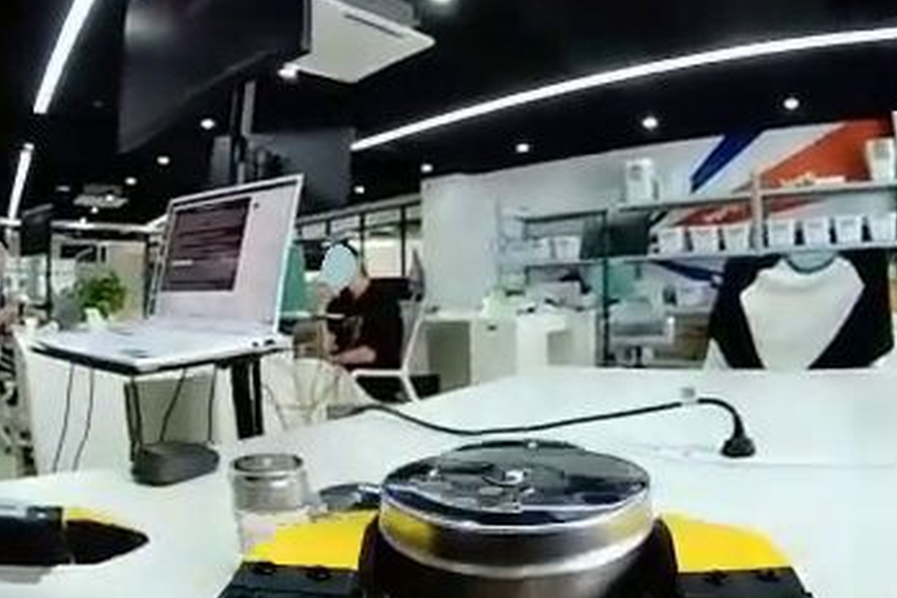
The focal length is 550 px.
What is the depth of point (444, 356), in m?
4.099
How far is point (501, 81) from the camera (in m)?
4.650
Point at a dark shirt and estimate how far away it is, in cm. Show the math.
Location: (372, 315)
Edges: (361, 295), (378, 368)
Apparent span = √((378 − 361)² + (368 − 295)²) = 75 px
Actual span ≈ 34.8 cm
Depth = focal length × actual span ÷ apparent span = 550 × 34.8 ÷ 75 = 255.2 cm
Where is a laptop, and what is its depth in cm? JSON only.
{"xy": [228, 238], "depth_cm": 77.8}
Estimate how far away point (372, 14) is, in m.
2.798
